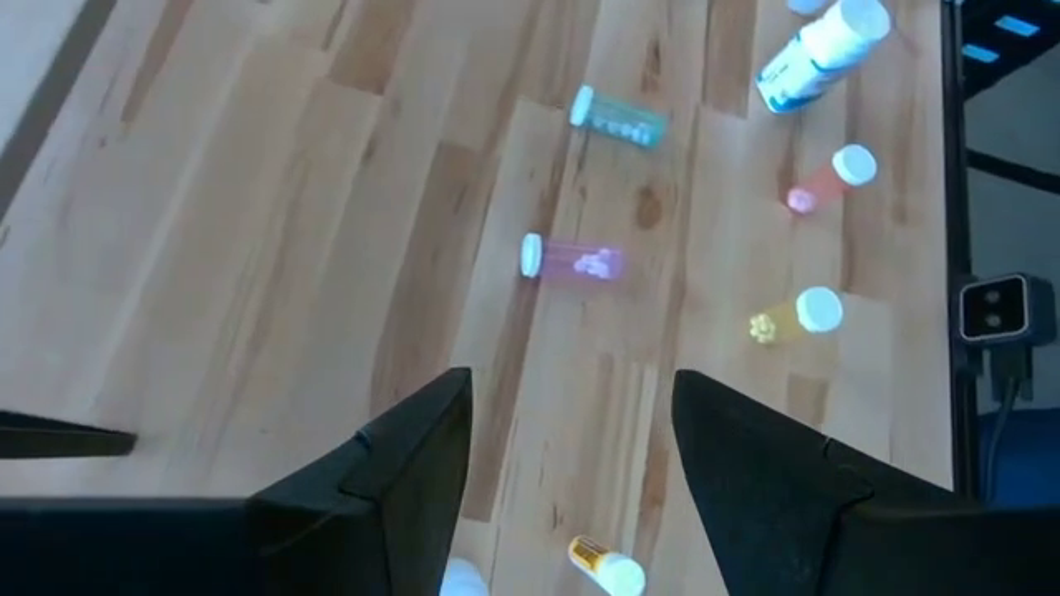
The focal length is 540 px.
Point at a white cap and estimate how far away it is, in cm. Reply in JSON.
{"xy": [819, 305], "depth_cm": 31.6}
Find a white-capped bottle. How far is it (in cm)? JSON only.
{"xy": [837, 40], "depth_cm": 35.9}
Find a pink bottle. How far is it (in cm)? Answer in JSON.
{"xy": [848, 173], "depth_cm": 34.8}
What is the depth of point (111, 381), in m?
0.289
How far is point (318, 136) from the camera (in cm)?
34.7
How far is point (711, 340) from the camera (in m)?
0.366
